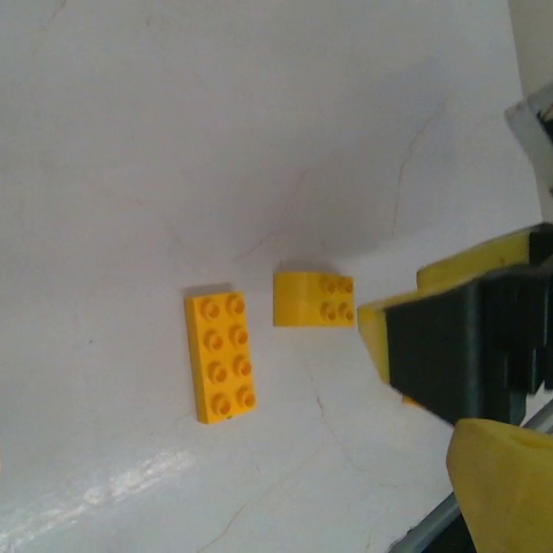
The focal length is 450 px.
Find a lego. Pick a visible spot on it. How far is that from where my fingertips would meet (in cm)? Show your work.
Where the fingertips would meet: at (221, 444), depth: about 9.4 cm
Lego: at (217, 317), depth: about 22.5 cm
Forward = object depth - fingertip depth = 22.5 - 9.4 = 13.1 cm
Right of the fingertips: about 0.0 cm
Down from the fingertips: about -1.4 cm
Straight-line distance = sqrt(forward^2 + right^2 + down^2) = sqrt(13.1^2 + 0.0^2 + (-1.4)^2) = 13.2 cm
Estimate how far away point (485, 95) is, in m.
0.471
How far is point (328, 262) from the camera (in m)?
0.299
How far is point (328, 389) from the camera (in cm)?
28.9
